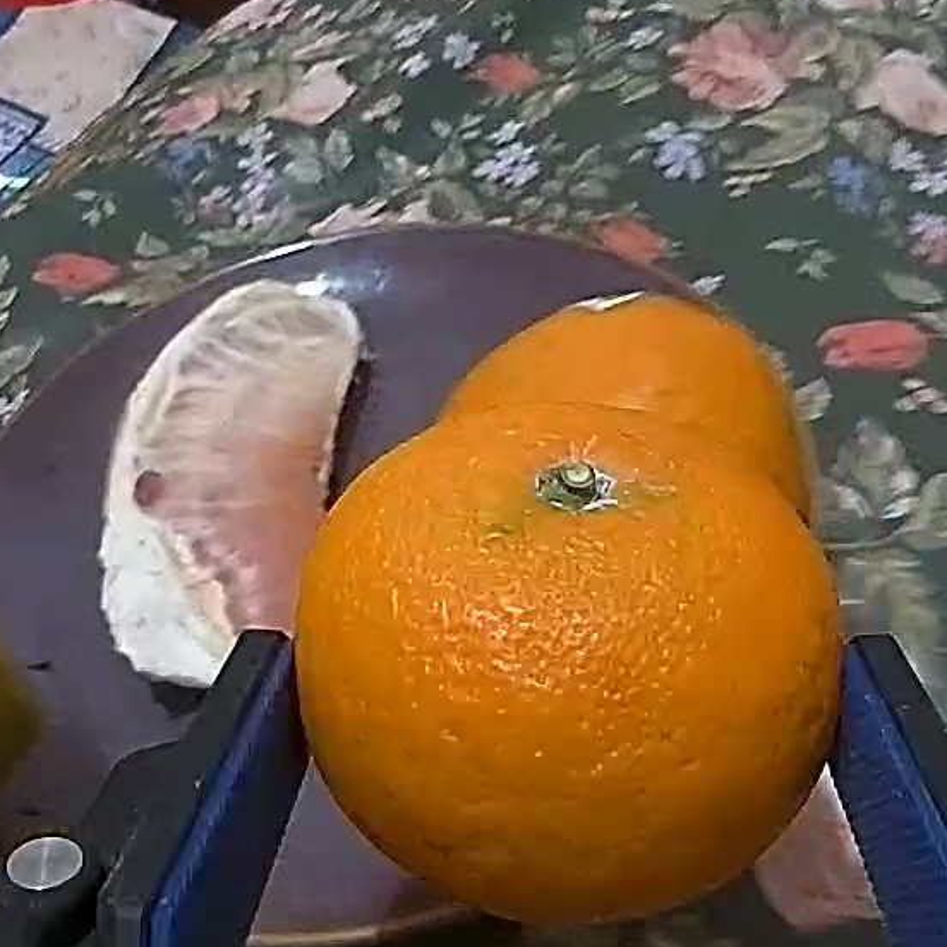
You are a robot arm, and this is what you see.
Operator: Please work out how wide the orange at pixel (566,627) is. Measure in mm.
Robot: 54mm
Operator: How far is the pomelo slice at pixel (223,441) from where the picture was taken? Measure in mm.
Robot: 222mm
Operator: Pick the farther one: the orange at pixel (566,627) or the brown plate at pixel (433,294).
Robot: the brown plate
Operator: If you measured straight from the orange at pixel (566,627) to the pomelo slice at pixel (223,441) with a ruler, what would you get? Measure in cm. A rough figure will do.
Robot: 15cm
